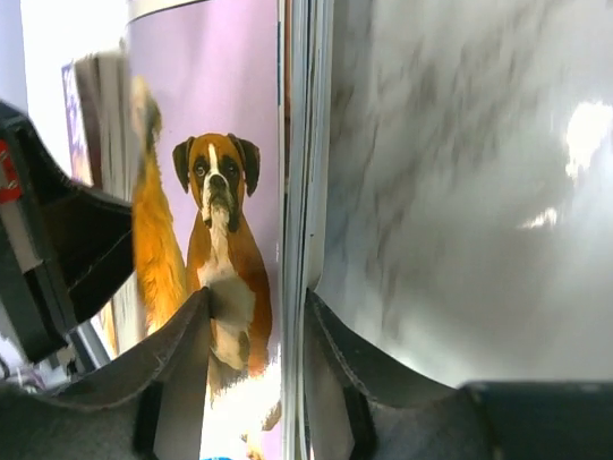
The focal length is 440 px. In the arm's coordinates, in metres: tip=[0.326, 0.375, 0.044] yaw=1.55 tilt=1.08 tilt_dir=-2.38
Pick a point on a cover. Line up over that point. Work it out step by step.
Cover: at (202, 30)
Where the gripper would land: (256, 302)
Offset right in the picture ≈ -0.013 m
Offset up in the picture ≈ 0.088 m
Picture right, in the arm's axes = (cos(yaw), sin(yaw)) = (cos(1.55), sin(1.55)) = (0.021, 1.000)
Picture up, in the arm's axes = (-sin(yaw), cos(yaw)) = (-1.000, 0.021)
Move = offset right × picture right + offset up × picture up = -0.013 × (0.021, 1.000) + 0.088 × (-1.000, 0.021) = (-0.088, -0.011) m
Target = tip + move = (0.326, 0.375) + (-0.088, -0.011) = (0.238, 0.364) m
Length of the move = √((-0.088)² + (-0.011)²) = 0.089 m
Lined up before the move (within 0.02 m)? 0.089 ≥ 0.02, so no
